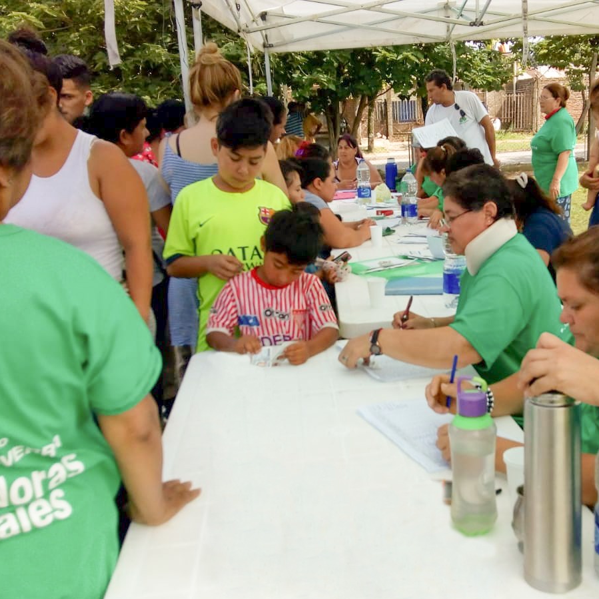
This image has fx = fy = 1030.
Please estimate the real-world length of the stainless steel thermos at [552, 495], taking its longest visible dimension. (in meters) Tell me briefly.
0.28 meters or so.

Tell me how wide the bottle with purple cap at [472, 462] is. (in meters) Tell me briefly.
Best guess: 0.07 meters.

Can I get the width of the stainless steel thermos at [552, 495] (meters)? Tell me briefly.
Approximately 0.08 meters.

